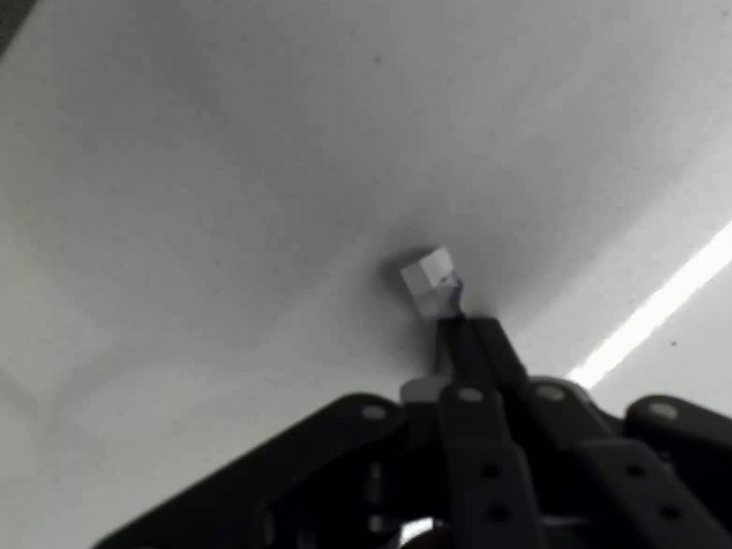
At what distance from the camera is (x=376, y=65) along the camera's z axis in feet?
0.497

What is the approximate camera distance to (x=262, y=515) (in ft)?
0.305

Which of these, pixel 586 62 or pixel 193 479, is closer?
pixel 586 62

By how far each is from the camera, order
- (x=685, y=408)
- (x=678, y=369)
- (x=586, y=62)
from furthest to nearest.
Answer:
(x=678, y=369) → (x=586, y=62) → (x=685, y=408)

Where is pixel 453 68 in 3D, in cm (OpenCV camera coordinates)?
(1.9, -4.5, 15.2)

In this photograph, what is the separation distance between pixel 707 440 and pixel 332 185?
91 millimetres

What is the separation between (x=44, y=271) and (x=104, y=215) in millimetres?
21

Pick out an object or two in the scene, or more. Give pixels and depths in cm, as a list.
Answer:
- white scrap (429, 280): 16.2 cm

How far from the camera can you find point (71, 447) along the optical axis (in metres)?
0.178

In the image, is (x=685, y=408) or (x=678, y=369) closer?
(x=685, y=408)

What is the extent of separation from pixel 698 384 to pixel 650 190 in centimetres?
5.2

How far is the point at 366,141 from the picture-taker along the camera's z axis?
0.156 metres

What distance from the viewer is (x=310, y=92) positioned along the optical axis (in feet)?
0.501

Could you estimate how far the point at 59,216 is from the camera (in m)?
0.160

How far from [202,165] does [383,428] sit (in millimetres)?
77

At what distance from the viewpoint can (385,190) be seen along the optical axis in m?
0.159

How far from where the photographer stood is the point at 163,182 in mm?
158

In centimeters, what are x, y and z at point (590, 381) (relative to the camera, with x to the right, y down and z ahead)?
(5.6, 2.7, 17.4)
